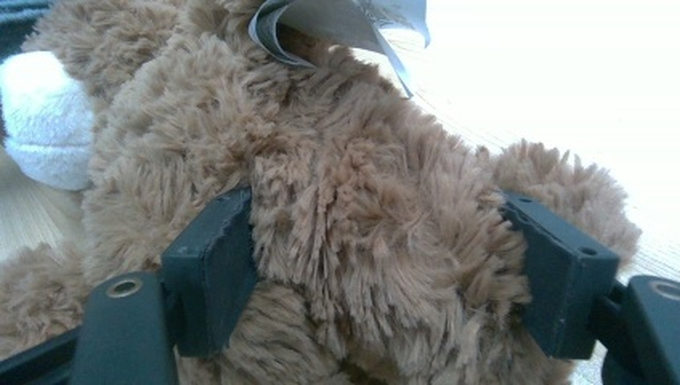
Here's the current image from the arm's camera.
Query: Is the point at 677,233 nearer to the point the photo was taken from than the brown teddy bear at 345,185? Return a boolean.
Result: False
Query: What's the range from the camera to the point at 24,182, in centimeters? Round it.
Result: Looking through the camera, the point at 24,182 is about 26 centimeters away.
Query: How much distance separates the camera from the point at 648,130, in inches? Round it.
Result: In camera coordinates, the point at 648,130 has a depth of 8 inches.
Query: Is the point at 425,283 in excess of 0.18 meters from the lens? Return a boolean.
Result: False
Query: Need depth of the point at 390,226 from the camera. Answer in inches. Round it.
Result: Looking through the camera, the point at 390,226 is about 3 inches away.
